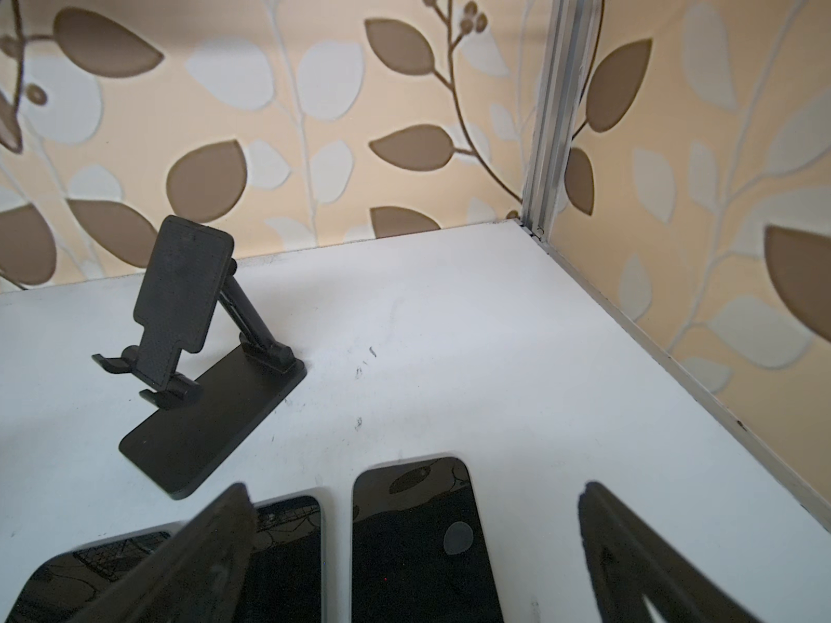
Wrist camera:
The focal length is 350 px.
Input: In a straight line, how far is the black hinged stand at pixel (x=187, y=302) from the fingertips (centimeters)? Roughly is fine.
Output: 18
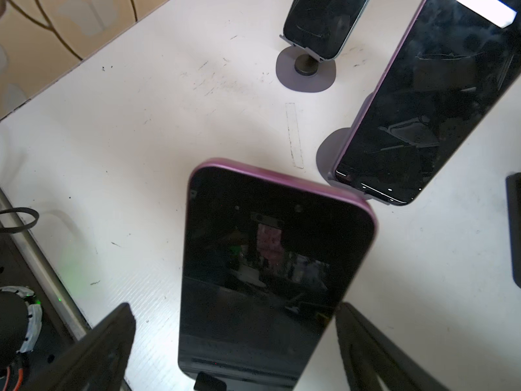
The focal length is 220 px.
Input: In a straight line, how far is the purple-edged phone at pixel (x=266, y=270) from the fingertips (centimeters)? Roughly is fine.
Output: 2
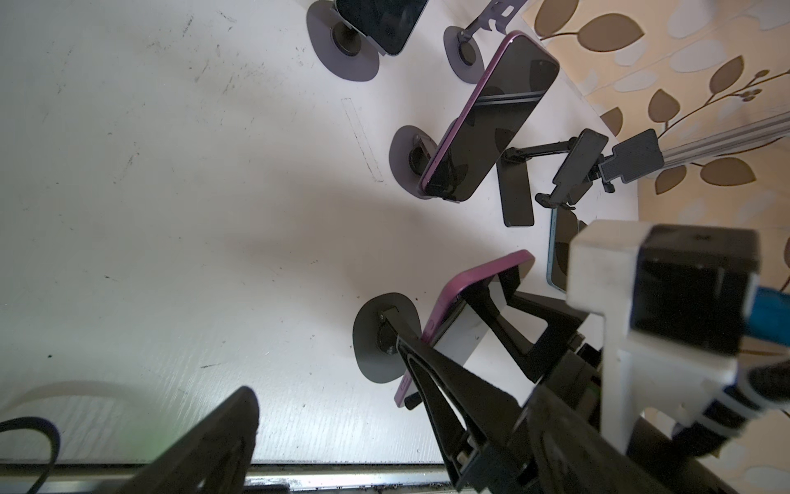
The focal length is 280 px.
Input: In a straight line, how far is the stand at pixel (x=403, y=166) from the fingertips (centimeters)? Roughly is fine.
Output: 27
